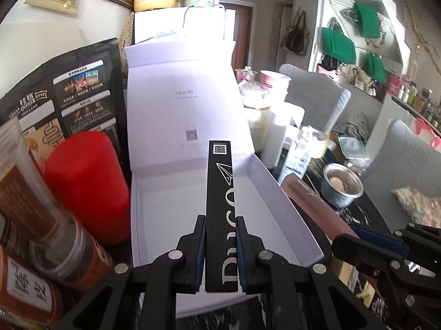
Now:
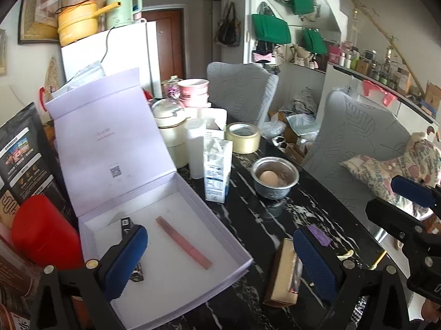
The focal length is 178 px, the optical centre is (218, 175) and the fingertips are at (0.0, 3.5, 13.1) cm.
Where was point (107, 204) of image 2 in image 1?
[172, 165]
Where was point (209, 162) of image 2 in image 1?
[295, 151]
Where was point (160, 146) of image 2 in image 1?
[243, 124]
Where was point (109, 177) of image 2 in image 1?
[182, 139]
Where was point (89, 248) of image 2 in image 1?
[137, 210]
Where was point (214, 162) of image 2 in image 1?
[301, 152]
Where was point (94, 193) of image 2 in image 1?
[160, 150]
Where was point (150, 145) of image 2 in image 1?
[233, 120]
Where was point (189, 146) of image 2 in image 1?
[270, 132]
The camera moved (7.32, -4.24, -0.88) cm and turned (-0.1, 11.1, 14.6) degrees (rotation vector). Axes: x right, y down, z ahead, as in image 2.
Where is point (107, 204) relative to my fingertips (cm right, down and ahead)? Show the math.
Same point in image 1: (172, 165)
Lens distortion: too large to triangulate
Depth by eye ≈ 28.0 cm
Right of the camera ≈ -20.5 cm
Down from the camera ≈ 5.4 cm
From the fingertips = (right, down, depth) - fingertips = (-20.5, 5.4, 28.0) - (0.0, 3.5, 13.1) = (-20.5, 1.9, 14.9) cm
Between the fingers? no
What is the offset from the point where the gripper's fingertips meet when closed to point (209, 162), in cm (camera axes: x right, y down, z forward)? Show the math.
Same point in image 1: (295, 151)
Lens distortion: too large to triangulate
Depth by eye ≈ 29.9 cm
Right of the camera = (x - centre x) · depth / focal length = (209 - 218) · 29.9 / 178 = -1.5 cm
Down from the camera = (y - centre y) · depth / focal length = (162 - 175) · 29.9 / 178 = -2.2 cm
From the fingertips = (right, down, depth) - fingertips = (-1.5, -2.2, 29.9) - (0.0, 3.5, 13.1) = (-1.5, -5.7, 16.8) cm
Between the fingers? no
